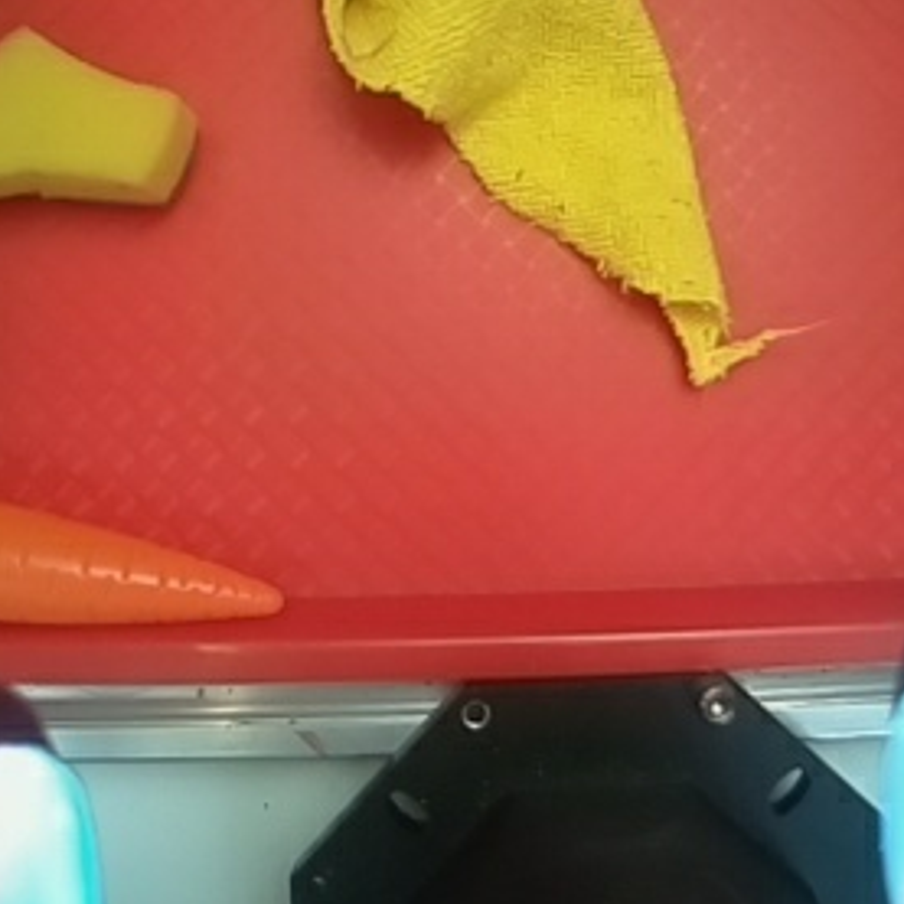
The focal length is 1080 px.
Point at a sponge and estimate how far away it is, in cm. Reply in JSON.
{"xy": [66, 125], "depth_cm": 27.8}
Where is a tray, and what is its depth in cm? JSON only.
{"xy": [487, 634], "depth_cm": 26.7}
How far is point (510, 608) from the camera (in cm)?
27.7
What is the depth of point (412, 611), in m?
0.278
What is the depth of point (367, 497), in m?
0.287
